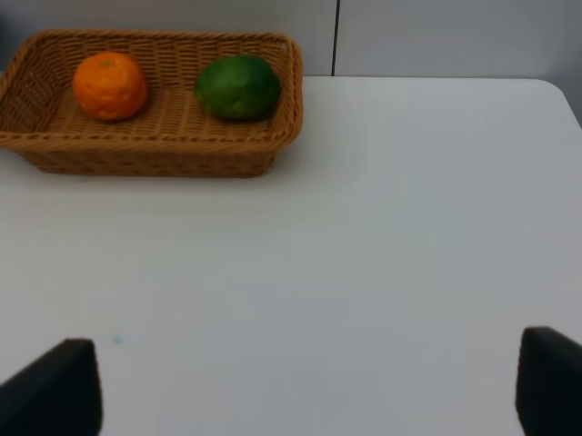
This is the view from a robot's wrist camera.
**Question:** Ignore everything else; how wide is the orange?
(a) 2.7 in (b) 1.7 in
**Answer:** (a) 2.7 in

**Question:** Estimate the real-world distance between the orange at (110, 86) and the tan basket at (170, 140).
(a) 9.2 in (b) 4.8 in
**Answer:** (b) 4.8 in

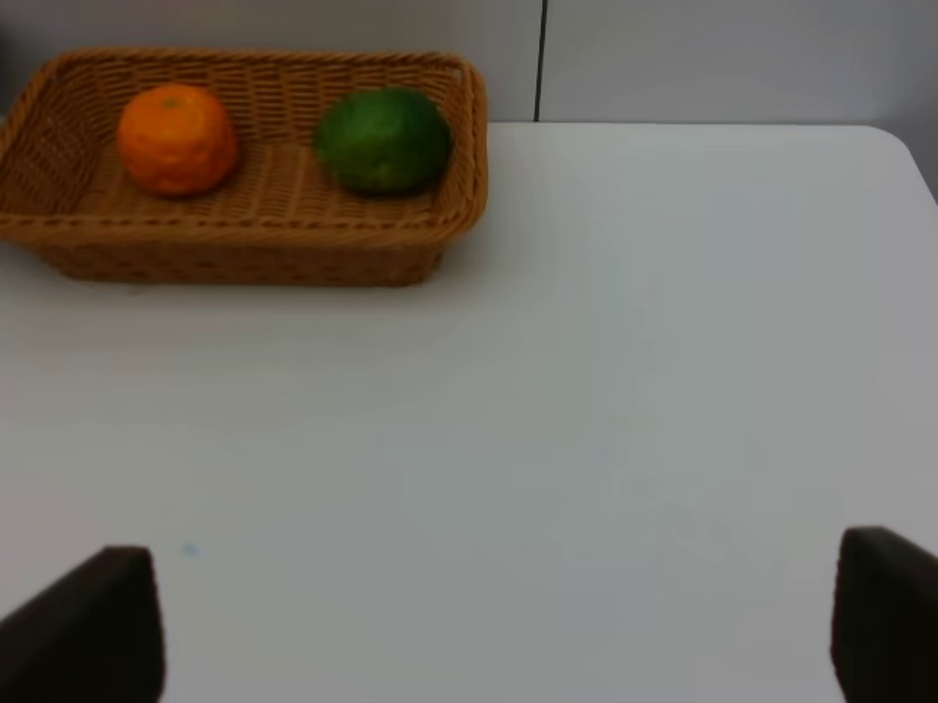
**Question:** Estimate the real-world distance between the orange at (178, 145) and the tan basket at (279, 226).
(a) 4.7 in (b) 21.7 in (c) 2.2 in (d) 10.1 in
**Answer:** (a) 4.7 in

